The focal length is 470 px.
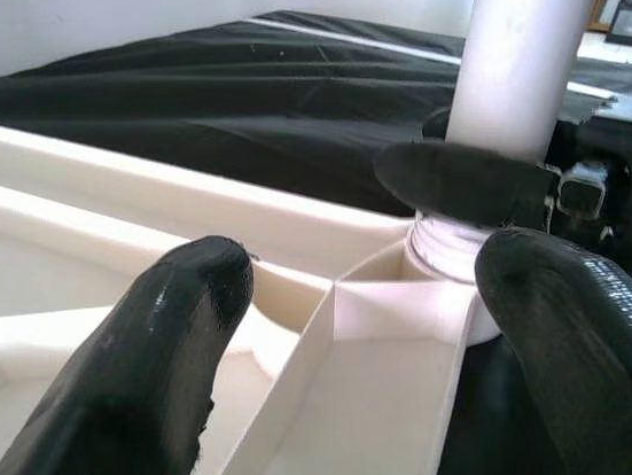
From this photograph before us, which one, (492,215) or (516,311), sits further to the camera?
(492,215)

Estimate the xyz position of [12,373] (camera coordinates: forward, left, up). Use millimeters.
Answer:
(197, 128, -57)

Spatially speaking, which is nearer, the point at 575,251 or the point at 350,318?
the point at 575,251

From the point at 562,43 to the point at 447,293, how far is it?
101 mm

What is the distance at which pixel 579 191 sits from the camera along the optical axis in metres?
0.136

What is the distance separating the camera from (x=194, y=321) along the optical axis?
0.069 m

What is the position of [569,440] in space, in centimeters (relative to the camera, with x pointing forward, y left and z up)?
(6.8, -3.8, -3.0)

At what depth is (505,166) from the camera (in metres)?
0.150

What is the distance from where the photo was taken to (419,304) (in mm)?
192

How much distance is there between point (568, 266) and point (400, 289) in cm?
11.8

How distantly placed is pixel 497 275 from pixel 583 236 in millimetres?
84

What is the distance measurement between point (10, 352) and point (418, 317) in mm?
170

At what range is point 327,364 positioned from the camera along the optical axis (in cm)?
18.9

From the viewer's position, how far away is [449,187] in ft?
0.533

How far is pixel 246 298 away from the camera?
0.097 m

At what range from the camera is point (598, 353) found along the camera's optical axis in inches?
2.47

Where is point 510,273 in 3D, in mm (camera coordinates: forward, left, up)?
(82, -35, -6)

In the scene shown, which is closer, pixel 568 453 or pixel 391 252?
pixel 568 453

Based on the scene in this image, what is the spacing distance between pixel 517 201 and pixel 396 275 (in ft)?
0.239

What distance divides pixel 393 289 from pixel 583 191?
8.0 centimetres

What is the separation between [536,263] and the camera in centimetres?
7.7
